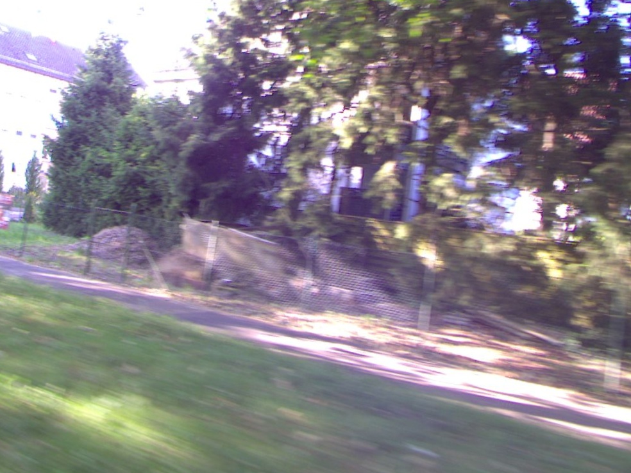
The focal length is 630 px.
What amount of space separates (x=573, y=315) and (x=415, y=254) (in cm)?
343

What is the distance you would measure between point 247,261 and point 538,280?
6015 mm

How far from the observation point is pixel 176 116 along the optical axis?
863 inches

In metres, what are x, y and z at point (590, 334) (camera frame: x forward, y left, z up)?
(11.94, -4.95, -1.70)

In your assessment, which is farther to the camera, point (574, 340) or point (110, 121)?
point (110, 121)

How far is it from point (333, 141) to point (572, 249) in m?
5.78

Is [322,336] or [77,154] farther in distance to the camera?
[77,154]

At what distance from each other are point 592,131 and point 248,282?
307 inches

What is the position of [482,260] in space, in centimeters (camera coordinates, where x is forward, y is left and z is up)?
(1249, -318, -44)

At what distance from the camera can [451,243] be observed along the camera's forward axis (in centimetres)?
1464

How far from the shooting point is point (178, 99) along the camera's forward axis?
22.0 m

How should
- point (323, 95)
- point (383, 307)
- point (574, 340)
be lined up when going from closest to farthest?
point (574, 340) → point (383, 307) → point (323, 95)

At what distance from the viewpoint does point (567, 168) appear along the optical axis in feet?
39.1

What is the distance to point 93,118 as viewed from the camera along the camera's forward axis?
23.8 metres

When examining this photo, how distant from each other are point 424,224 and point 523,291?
2942 millimetres

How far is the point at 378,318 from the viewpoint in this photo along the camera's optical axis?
41.7 ft

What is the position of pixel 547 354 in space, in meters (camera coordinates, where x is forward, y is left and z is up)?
(11.07, -3.89, -1.91)

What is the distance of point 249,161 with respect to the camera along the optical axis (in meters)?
20.3

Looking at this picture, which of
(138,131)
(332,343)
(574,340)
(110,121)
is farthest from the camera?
(110,121)

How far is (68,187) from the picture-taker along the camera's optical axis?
2441 centimetres

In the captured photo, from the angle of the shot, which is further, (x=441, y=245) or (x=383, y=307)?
(x=441, y=245)

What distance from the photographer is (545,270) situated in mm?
12908

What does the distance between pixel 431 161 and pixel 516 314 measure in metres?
3.37
